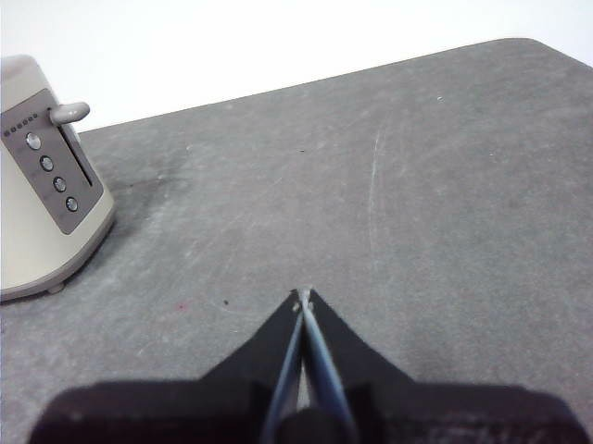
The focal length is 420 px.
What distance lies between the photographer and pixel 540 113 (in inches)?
17.92

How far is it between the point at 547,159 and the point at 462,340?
0.223 m

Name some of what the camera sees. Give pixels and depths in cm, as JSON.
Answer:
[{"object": "lever", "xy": [69, 113], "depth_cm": 36.1}]

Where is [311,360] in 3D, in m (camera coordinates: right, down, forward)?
(0.002, 0.037, 0.111)

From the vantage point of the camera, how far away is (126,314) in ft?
1.088

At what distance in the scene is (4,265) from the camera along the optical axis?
34.3 cm

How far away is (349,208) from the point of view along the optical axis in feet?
1.268

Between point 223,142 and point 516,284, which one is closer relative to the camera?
point 516,284

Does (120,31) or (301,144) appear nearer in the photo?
(301,144)

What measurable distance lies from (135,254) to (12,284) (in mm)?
100

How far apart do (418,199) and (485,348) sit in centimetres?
16.2

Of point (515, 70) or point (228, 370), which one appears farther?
point (515, 70)

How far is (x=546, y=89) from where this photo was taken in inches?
19.71

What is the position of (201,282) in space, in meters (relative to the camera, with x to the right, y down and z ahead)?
(-0.084, 0.051, 0.345)

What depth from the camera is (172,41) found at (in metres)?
0.704

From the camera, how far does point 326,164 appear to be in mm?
469

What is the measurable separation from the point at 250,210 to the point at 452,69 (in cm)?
41.0

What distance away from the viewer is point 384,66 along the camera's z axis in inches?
28.48
